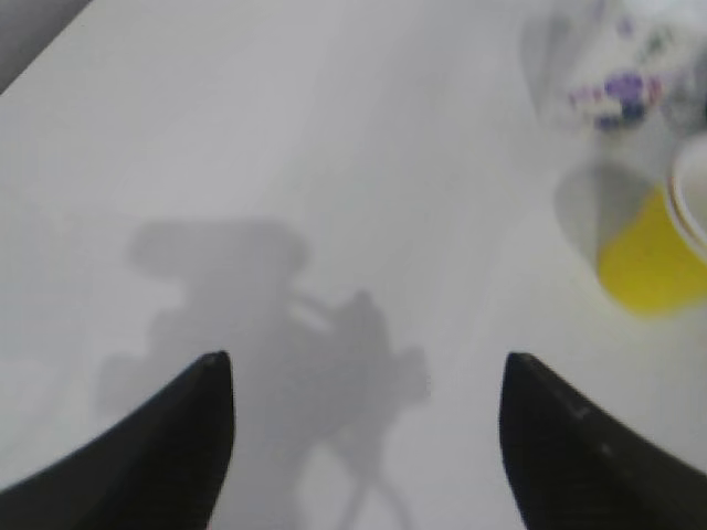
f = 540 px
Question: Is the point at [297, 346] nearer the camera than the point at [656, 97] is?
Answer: yes

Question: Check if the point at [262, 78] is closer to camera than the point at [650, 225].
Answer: no

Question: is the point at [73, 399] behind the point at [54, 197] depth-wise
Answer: no

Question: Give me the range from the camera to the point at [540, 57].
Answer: about 36.4 cm

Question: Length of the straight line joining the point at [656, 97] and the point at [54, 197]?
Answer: about 32.3 cm

